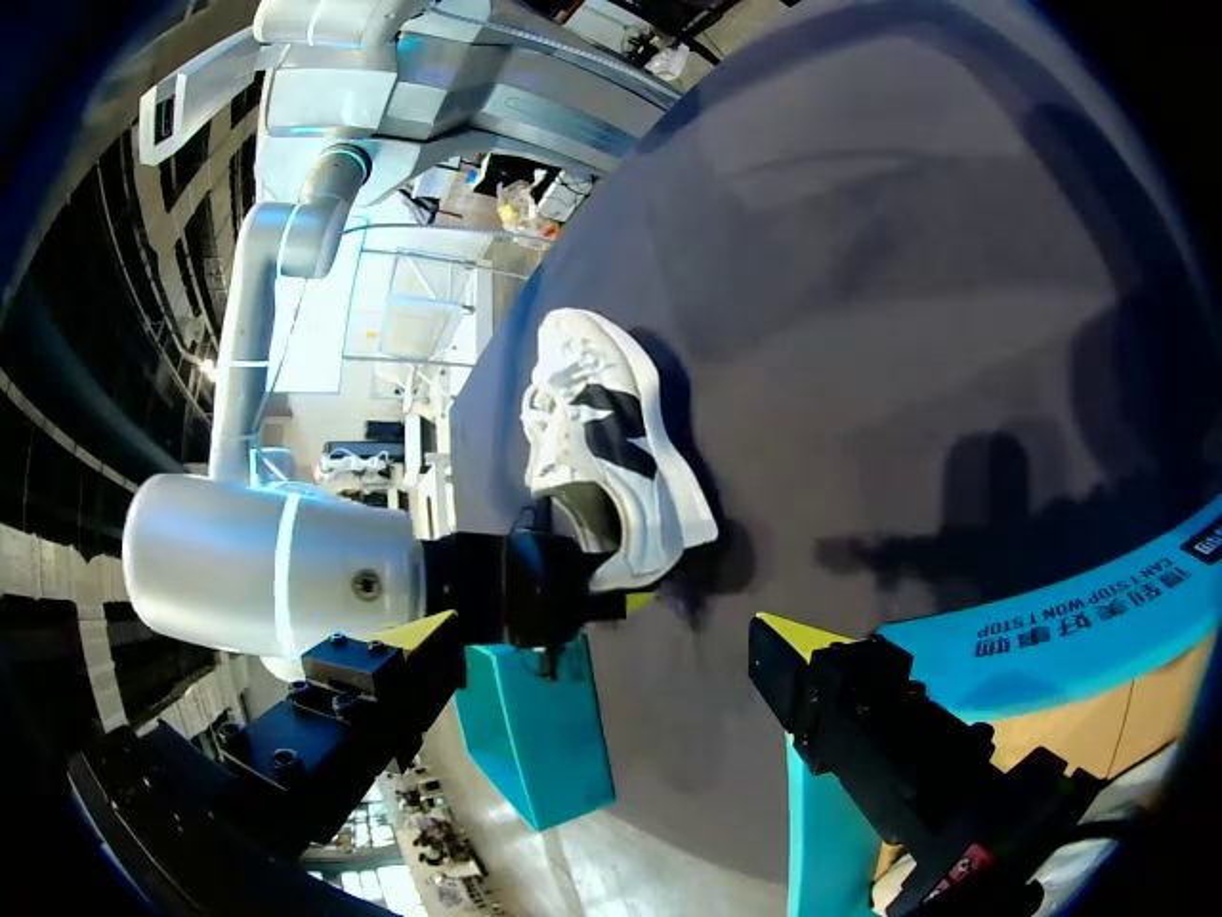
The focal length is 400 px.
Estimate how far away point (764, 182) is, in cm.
29.7
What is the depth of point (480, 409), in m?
0.938
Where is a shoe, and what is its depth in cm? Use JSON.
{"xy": [608, 467], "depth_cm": 32.2}
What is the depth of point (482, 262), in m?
3.185
